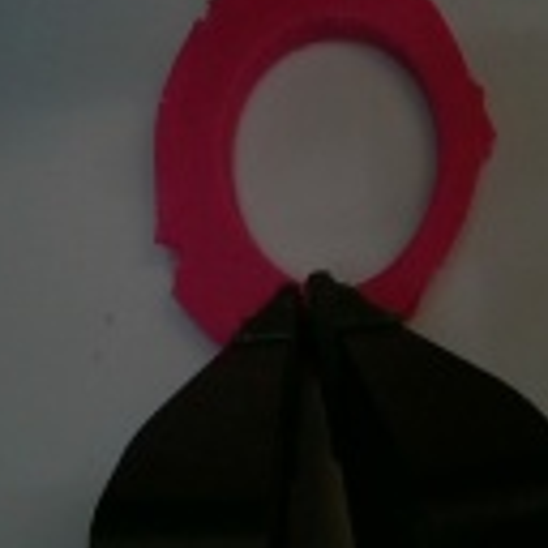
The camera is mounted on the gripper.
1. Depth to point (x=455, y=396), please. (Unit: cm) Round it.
9 cm
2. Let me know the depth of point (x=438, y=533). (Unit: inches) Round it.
3 in
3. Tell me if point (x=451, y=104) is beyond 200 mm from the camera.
nope
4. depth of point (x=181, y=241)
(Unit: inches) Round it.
6 in
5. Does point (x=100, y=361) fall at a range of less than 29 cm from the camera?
yep
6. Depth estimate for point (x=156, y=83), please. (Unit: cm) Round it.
18 cm
